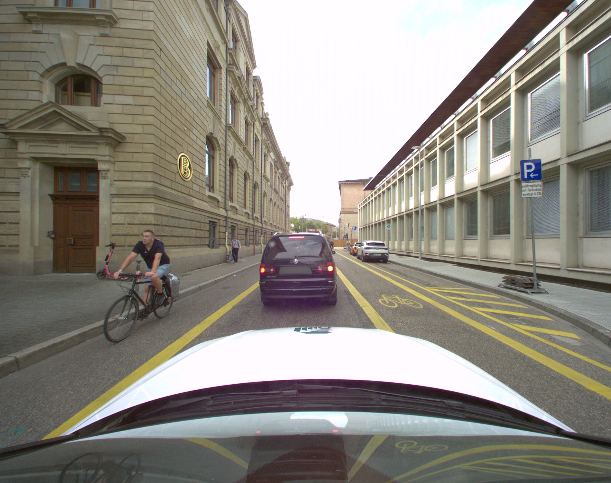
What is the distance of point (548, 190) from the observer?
854 centimetres

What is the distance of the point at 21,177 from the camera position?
803 centimetres

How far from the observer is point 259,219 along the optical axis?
25.2m

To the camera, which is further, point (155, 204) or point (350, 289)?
point (155, 204)

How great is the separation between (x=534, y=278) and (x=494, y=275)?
117 centimetres

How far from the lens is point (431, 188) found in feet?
56.5

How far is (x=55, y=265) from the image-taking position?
8534 mm

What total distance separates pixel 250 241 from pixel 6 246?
14311mm

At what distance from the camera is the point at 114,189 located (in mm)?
8083

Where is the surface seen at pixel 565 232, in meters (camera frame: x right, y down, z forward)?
(8.54, -0.26, 7.64)

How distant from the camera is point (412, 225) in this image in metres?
21.1

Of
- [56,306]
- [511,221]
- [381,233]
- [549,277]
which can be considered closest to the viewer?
[56,306]

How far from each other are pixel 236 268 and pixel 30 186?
311 inches

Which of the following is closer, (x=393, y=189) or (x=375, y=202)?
(x=393, y=189)

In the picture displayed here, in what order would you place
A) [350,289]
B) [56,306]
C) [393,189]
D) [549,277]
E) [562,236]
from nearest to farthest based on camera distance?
[56,306] → [350,289] → [562,236] → [549,277] → [393,189]

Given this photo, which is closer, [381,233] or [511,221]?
[511,221]

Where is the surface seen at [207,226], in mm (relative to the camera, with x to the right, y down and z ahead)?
(-5600, -721, 12535)

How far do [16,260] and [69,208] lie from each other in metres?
2.26

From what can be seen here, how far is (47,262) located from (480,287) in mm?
15405

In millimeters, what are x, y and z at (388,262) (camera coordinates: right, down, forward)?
(5789, 1645, 16780)

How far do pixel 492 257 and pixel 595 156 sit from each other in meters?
5.41

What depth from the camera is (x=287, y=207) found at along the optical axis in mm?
50002

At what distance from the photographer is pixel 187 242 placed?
10410 mm
